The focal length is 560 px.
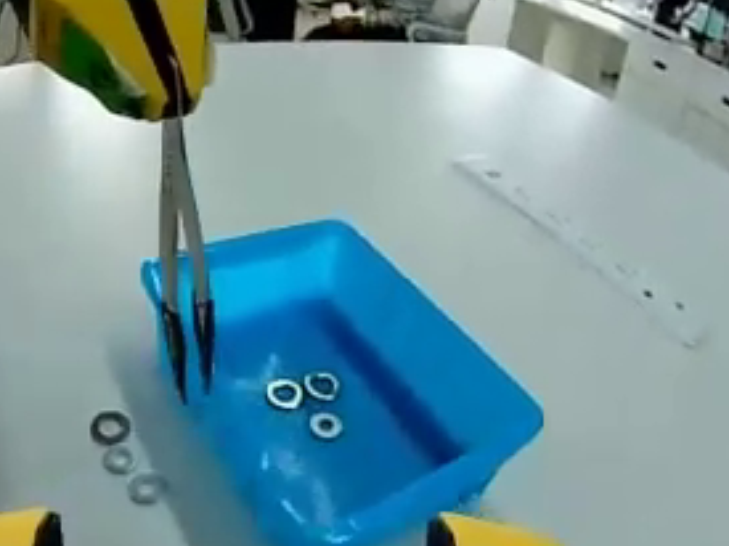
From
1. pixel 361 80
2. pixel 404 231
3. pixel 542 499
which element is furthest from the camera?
pixel 361 80

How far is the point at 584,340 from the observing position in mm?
362

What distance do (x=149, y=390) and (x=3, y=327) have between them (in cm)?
9.8

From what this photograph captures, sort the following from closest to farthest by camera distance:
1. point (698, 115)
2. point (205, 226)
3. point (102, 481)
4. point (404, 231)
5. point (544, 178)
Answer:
point (102, 481), point (205, 226), point (404, 231), point (544, 178), point (698, 115)

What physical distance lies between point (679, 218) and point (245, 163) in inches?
19.34

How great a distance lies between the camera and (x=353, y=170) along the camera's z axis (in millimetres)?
498

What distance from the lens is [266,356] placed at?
0.291 metres

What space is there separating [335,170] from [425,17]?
204.0cm

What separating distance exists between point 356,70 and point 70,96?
40.5cm

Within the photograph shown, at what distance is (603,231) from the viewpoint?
0.503 metres

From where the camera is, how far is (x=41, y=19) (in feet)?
0.377

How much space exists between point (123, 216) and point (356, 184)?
0.650 ft

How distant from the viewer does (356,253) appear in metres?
0.310

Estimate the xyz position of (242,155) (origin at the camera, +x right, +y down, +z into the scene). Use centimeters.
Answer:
(-10.7, -10.6, 48.3)

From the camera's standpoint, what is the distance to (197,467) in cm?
23.0

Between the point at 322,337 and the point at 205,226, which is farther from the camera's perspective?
the point at 205,226

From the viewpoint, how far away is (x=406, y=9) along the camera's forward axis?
2.133m

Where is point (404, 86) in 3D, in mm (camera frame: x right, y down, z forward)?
(62, -259, 754)

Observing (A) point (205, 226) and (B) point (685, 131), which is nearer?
(A) point (205, 226)

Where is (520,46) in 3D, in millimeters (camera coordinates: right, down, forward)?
(976, -1318, 3063)

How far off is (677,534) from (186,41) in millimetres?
314

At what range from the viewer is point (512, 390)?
9.30 inches

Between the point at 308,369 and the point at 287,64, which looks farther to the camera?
the point at 287,64
